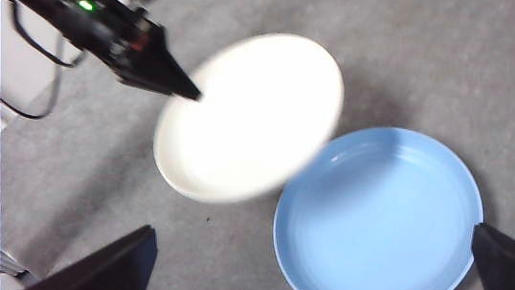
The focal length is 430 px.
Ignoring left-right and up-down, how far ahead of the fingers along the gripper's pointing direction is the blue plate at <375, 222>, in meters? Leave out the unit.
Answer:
0.256
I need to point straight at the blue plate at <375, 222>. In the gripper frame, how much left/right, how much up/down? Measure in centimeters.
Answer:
6.0 right, 16.0 down
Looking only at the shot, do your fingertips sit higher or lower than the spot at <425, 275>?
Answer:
higher
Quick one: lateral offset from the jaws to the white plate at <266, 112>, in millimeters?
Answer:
49 left
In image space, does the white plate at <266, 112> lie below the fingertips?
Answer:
no
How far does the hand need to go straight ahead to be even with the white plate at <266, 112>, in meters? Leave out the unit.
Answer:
0.316
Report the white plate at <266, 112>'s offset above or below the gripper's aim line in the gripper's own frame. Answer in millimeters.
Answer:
67 down
